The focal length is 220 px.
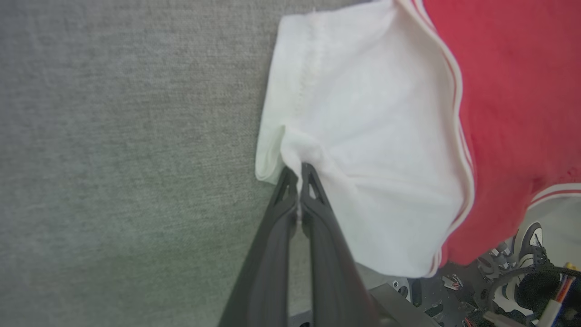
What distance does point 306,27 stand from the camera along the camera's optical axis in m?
0.088

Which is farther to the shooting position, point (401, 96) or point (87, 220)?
point (401, 96)

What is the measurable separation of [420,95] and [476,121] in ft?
0.132

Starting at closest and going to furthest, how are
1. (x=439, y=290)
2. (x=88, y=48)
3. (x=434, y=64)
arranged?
(x=88, y=48) < (x=434, y=64) < (x=439, y=290)

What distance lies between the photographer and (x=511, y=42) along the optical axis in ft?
0.389

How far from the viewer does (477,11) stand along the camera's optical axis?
0.364 ft

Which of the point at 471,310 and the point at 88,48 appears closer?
the point at 88,48

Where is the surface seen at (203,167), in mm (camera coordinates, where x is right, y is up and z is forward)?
(-35, -5, 90)

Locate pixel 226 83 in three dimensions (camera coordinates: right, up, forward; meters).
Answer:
(-0.024, 0.028, 0.085)

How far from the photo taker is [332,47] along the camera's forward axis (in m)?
0.092

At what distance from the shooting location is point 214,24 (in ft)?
0.263

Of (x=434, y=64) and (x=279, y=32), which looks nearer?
(x=279, y=32)

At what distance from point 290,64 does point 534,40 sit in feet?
0.498

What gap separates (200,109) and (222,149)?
0.69 inches

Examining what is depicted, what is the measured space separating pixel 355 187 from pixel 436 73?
0.072 meters

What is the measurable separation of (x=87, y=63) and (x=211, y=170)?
0.181ft

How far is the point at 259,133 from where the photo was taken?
92mm

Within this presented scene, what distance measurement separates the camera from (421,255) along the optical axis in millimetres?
130

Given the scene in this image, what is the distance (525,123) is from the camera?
128 millimetres

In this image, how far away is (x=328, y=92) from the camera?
0.098 metres

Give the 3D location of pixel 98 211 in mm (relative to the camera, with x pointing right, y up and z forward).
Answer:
(-73, -21, 82)

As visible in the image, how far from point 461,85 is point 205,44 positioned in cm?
12.5

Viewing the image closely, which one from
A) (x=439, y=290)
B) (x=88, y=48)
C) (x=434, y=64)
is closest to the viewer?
(x=88, y=48)
